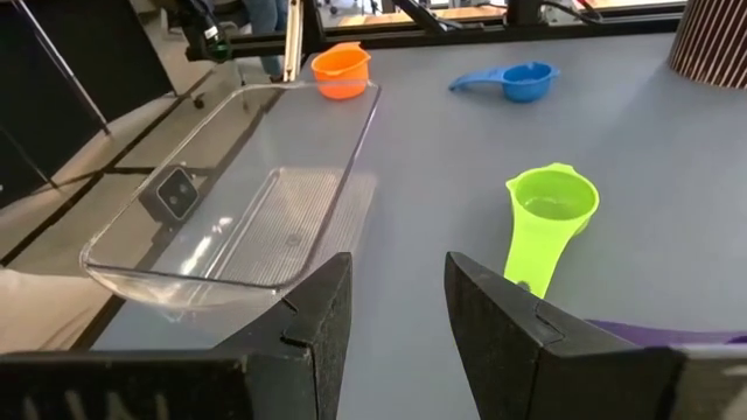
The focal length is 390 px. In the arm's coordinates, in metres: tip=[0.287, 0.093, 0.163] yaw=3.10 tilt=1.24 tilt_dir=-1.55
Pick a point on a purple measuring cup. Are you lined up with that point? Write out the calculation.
Purple measuring cup: at (671, 335)
Where the gripper would land if lowered straight down: below the image
Error right in the image ~ 0.160 m
Error up in the image ~ 0.066 m
Image right, in the arm's axes = (cos(yaw), sin(yaw)) = (cos(3.10), sin(3.10)) = (-0.999, 0.042)
Image up, in the arm's axes = (-sin(yaw), cos(yaw)) = (-0.042, -0.999)
Move = error right * image right + error up * image up = 0.160 * (-0.999, 0.042) + 0.066 * (-0.042, -0.999) = (-0.163, -0.059) m
New position = tip + move = (0.287, 0.093) + (-0.163, -0.059) = (0.124, 0.034) m
Length of the move = sqrt((-0.163)**2 + (-0.059)**2) = 0.173 m
Lined up (within 0.02 m)? 0.173 >= 0.02, so no
